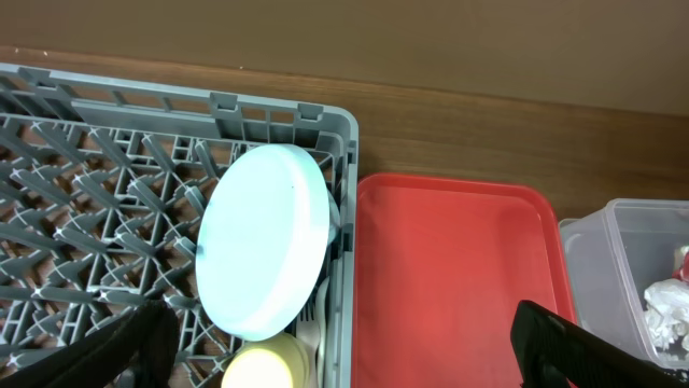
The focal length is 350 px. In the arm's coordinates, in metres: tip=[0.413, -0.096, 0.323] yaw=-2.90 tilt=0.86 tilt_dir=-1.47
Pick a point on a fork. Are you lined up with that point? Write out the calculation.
Fork: at (307, 323)
Going straight down, the gripper lands at: (298, 332)
Offset right in the picture ≈ 0.009 m
Offset up in the picture ≈ 0.008 m
Picture right, in the arm's axes = (cos(yaw), sin(yaw)) = (cos(-2.90), sin(-2.90)) = (-0.971, -0.239)
Picture up, in the arm's axes = (-sin(yaw), cos(yaw)) = (0.239, -0.971)
Move = offset right × picture right + offset up × picture up = 0.009 × (-0.971, -0.239) + 0.008 × (0.239, -0.971) = (-0.007, -0.010) m
New position = tip + move = (0.413, -0.096) + (-0.007, -0.010) = (0.406, -0.106) m
Length of the move = √((-0.007)² + (-0.010)²) = 0.012 m
Lined up (within 0.02 m)? 0.012 < 0.02, so yes
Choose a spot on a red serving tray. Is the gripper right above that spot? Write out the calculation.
Red serving tray: at (460, 254)
Going straight down, the gripper lands at: (298, 332)
Offset right in the picture ≈ 0.209 m
Offset up in the picture ≈ 0.098 m
Picture right, in the arm's axes = (cos(yaw), sin(yaw)) = (cos(-2.90), sin(-2.90)) = (-0.971, -0.239)
Picture up, in the arm's axes = (-sin(yaw), cos(yaw)) = (0.239, -0.971)
Move = offset right × picture right + offset up × picture up = 0.209 × (-0.971, -0.239) + 0.098 × (0.239, -0.971) = (-0.180, -0.145) m
New position = tip + move = (0.413, -0.096) + (-0.180, -0.145) = (0.233, -0.241) m
Length of the move = √((-0.180)² + (-0.145)²) = 0.231 m
Lined up (within 0.02 m)? 0.231 ≥ 0.02, so no
